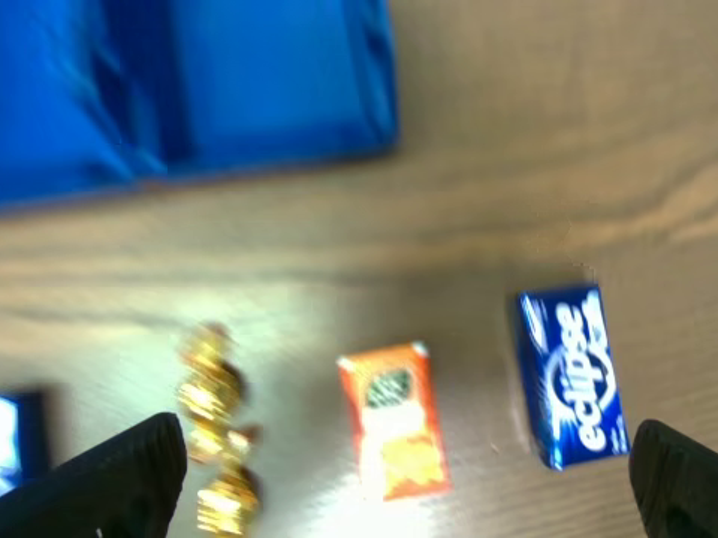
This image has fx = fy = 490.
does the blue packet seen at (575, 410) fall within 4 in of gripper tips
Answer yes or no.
No.
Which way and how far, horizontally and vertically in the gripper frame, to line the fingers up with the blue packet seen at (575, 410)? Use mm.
right: 72, down: 75
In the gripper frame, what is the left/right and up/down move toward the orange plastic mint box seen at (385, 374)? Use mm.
left: 11, down: 60
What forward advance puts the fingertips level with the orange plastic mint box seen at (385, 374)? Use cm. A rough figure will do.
10
